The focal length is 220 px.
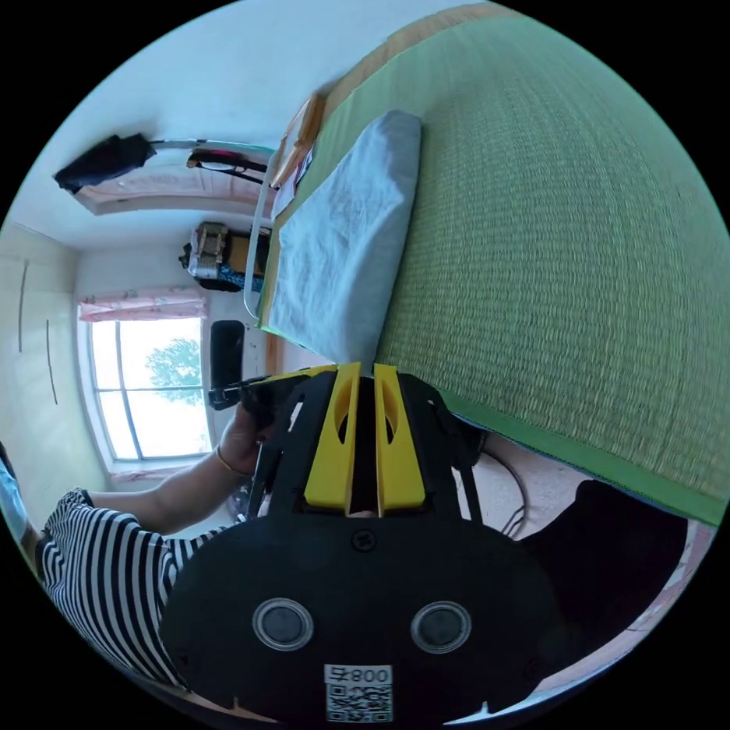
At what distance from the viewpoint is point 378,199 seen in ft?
0.906

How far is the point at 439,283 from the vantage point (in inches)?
8.93

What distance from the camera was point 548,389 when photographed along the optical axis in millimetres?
134

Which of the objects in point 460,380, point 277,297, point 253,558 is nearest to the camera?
point 253,558

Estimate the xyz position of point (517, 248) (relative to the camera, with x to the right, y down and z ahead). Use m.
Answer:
(0.138, -0.107, 0.155)

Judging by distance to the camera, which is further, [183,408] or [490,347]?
[183,408]

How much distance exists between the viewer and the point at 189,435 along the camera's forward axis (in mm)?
3437

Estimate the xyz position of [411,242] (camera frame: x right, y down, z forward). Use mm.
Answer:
(61, -162, 263)

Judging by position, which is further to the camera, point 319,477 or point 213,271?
point 213,271

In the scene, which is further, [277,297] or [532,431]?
[277,297]

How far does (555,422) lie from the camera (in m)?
0.126

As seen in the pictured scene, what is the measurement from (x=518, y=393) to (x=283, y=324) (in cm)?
53.3

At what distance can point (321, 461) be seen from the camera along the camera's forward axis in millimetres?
69

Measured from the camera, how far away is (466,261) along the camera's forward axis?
19.9 centimetres

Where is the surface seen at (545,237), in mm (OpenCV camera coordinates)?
(155, -112, 131)

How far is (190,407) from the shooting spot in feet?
10.948

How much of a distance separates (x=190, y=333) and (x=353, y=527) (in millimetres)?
4200

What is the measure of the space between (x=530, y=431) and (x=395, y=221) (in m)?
0.283

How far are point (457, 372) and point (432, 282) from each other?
0.351 ft

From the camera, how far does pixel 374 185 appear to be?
273 mm

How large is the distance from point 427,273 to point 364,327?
0.108 meters

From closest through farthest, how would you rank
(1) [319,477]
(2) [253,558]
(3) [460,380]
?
(2) [253,558] → (1) [319,477] → (3) [460,380]

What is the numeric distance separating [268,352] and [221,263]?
1.885 meters
